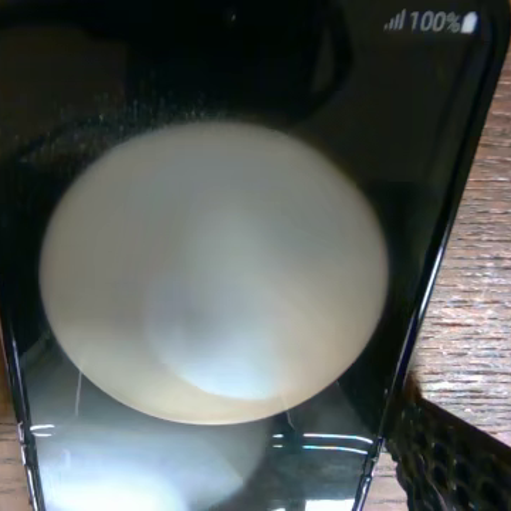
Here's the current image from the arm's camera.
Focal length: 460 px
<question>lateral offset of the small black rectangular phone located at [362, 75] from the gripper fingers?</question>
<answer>Right 2.4 centimetres.</answer>
